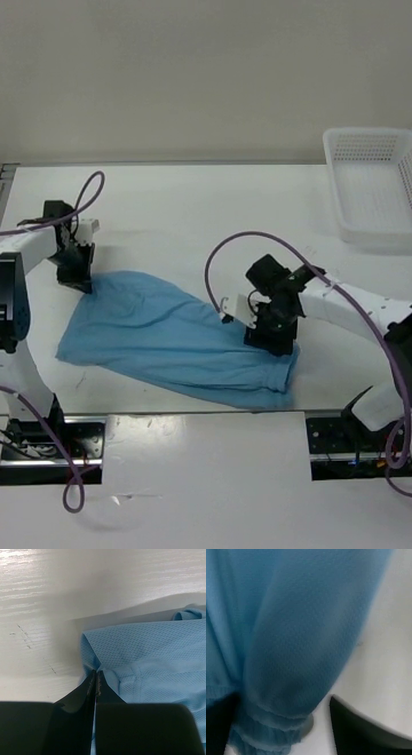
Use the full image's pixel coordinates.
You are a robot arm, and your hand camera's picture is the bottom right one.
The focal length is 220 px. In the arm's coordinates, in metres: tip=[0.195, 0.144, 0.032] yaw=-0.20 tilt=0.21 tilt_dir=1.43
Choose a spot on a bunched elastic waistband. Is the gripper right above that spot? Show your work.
Bunched elastic waistband: at (269, 738)
Where the gripper would land: (281, 700)
Gap right in the image ≈ -0.007 m
Gap up in the image ≈ -0.017 m
Image right, in the arm's axes = (cos(yaw), sin(yaw)) = (cos(-0.20), sin(-0.20)) = (0.980, -0.199)
Image up, in the arm's axes = (-sin(yaw), cos(yaw)) = (0.199, 0.980)
Move = gap right * image right + gap up * image up = -0.007 * (0.980, -0.199) + (-0.017) * (0.199, 0.980) = (-0.010, -0.015) m
Target = tip + move = (0.195, 0.144) + (-0.010, -0.015) = (0.185, 0.129) m
Distance to move = sqrt((-0.010)^2 + (-0.015)^2) = 0.018 m
Lined up (within 0.02 m)? 0.018 < 0.02, so yes
